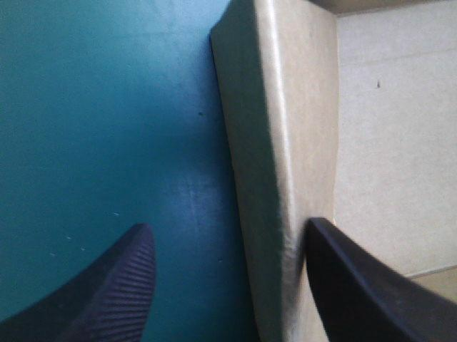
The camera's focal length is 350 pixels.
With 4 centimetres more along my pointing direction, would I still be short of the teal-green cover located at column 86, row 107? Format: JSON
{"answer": true}
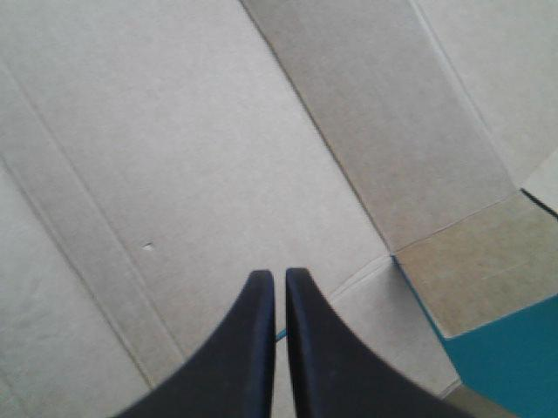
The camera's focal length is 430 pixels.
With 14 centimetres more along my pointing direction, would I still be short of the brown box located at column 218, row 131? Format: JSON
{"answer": true}
